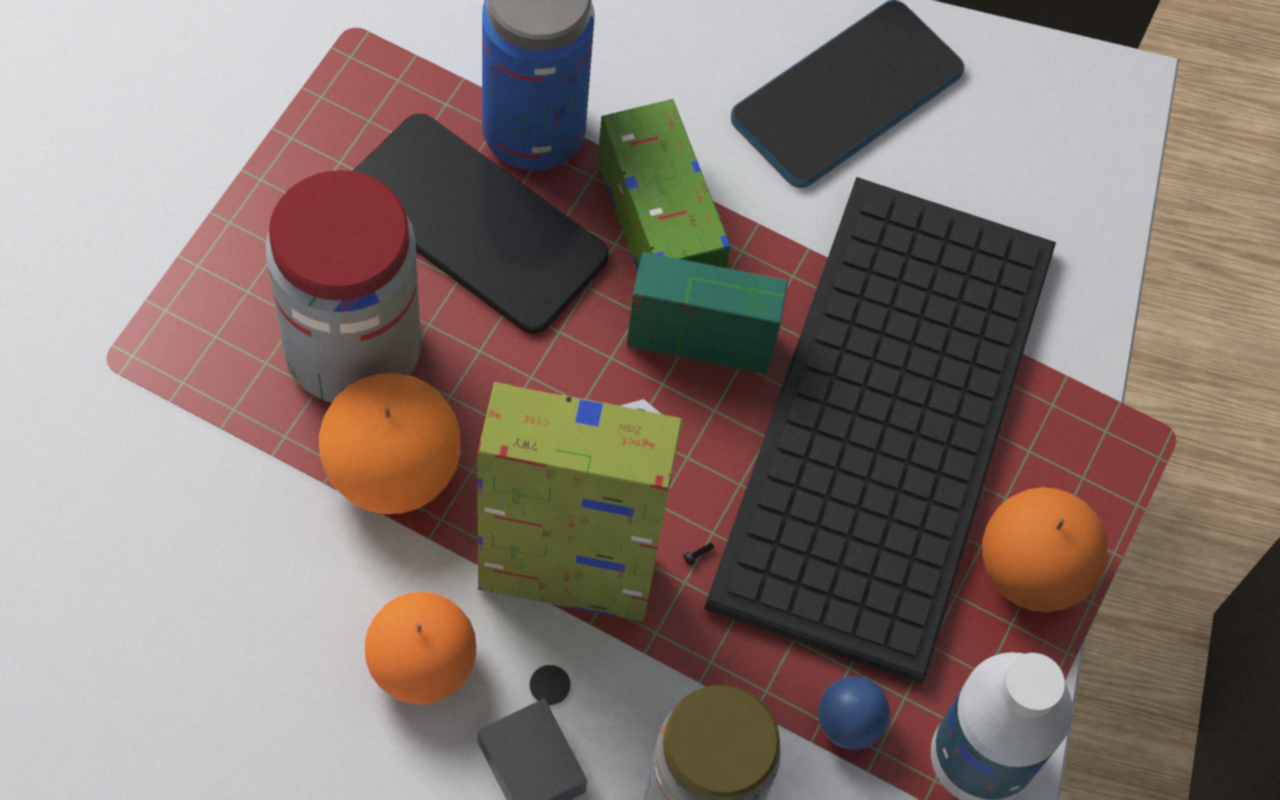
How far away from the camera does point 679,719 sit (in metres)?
1.098

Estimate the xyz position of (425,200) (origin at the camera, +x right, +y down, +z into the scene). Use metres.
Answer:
(-0.131, -0.122, 1.358)

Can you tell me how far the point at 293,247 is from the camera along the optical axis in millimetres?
1185

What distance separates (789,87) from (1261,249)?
116.9cm

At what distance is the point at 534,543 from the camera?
1181 millimetres

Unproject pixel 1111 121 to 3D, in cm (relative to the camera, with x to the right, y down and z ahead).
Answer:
(30.4, -17.9, 142.7)

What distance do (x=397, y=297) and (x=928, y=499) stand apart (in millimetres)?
330

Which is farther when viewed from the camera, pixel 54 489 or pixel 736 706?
pixel 54 489

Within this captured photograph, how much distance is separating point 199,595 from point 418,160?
1.005 ft

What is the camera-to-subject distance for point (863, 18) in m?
1.439

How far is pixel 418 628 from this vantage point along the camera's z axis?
1182 millimetres

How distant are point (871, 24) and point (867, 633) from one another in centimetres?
42.2

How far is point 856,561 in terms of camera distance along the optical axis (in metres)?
1.264

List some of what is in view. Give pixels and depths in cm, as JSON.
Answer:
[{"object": "phone", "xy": [485, 224], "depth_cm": 135.3}, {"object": "block", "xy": [532, 756], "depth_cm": 119.5}]

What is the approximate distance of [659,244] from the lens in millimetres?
1303

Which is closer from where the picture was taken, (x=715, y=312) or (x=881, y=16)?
(x=715, y=312)

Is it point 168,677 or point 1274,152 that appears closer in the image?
point 168,677

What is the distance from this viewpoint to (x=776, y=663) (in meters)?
1.252
